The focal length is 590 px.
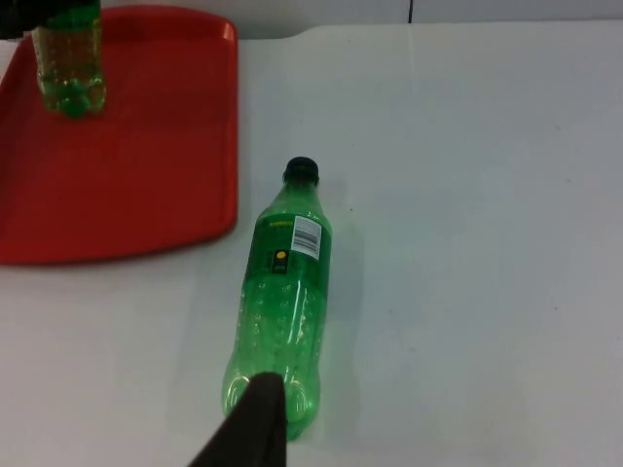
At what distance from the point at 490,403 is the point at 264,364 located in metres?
0.161

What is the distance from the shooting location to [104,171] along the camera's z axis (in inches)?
22.42

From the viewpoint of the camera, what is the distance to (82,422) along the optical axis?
41.2 centimetres

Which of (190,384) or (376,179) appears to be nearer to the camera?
(190,384)

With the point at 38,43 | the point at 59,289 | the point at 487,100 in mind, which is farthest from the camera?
the point at 487,100

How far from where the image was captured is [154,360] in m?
0.441

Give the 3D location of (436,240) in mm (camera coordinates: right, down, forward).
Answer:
(107, -8, 504)

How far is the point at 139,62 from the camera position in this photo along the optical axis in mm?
684

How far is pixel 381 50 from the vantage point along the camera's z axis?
68.8 cm

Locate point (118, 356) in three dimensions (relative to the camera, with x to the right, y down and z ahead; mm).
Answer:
(-143, 79, 444)

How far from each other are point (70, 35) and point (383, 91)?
1.020 feet

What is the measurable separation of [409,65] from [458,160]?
0.159 metres

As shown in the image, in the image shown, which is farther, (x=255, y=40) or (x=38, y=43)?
(x=255, y=40)

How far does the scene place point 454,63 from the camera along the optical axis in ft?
2.180

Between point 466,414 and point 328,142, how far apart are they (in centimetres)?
29.9

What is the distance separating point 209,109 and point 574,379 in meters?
0.428

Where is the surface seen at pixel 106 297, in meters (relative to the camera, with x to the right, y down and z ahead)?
(-0.163, 0.038, 0.479)

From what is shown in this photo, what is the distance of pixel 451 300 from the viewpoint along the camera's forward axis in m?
0.465

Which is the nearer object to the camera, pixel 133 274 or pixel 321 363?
pixel 321 363

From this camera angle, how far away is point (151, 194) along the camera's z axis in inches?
21.57

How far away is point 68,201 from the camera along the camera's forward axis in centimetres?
54.5

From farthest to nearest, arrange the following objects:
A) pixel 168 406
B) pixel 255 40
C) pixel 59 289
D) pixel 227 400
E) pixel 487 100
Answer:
pixel 255 40, pixel 487 100, pixel 59 289, pixel 168 406, pixel 227 400

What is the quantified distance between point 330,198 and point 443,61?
0.246 m
